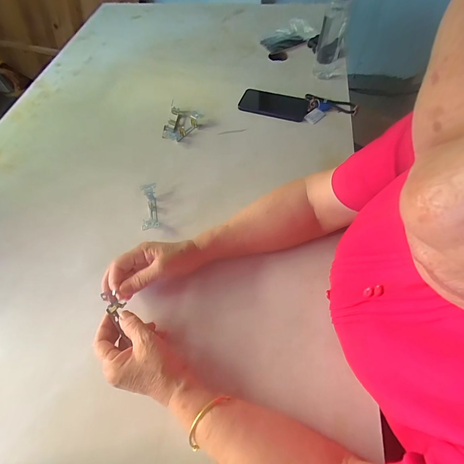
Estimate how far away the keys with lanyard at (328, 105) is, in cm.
61.3
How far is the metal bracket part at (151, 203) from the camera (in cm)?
49.6
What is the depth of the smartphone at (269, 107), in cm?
63.9
